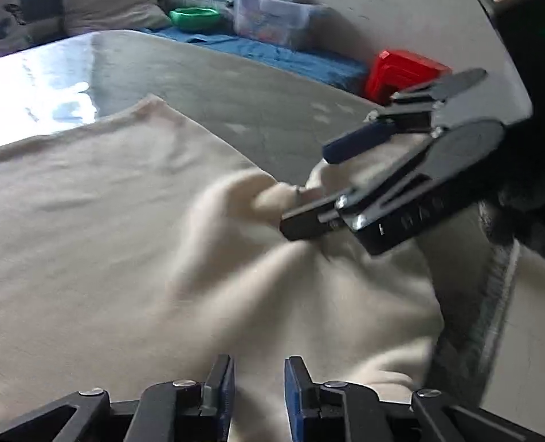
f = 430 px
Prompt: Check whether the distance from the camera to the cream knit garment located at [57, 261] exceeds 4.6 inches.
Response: yes

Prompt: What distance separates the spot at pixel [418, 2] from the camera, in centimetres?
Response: 184.8

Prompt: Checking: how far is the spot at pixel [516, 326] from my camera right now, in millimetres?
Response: 1371

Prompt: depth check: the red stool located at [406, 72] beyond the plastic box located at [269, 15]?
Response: no

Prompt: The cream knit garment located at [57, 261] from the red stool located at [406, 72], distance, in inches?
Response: 71.1

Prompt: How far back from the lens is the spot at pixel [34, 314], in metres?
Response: 0.175

